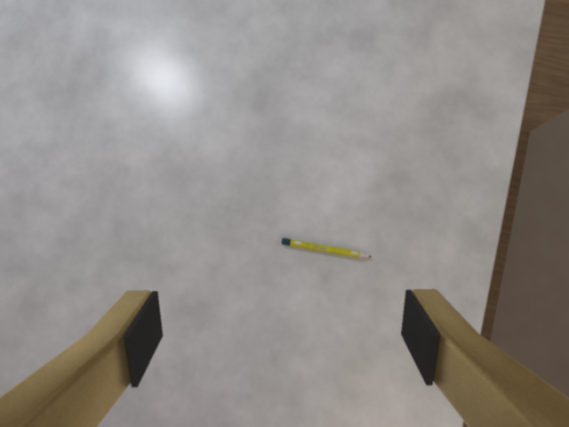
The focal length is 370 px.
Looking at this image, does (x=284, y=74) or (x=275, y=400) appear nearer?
(x=275, y=400)

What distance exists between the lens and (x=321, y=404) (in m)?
0.380

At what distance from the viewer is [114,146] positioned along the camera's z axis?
42.9 cm

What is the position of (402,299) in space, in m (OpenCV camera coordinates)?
(0.123, 0.089, 0.388)

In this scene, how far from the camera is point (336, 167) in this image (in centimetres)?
41.0

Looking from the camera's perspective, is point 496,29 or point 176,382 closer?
point 176,382

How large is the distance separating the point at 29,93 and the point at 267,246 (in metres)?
0.339

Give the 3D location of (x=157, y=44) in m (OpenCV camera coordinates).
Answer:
(-0.150, -0.201, 0.443)

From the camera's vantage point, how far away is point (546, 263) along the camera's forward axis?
33.42 inches

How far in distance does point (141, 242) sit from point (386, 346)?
0.932 ft

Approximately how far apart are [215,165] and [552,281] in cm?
79.5

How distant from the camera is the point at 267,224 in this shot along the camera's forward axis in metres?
0.407

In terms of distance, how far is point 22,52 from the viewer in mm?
452

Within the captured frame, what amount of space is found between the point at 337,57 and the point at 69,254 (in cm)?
37.5

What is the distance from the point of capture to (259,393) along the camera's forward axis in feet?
1.262

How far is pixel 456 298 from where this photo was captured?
1.263 feet
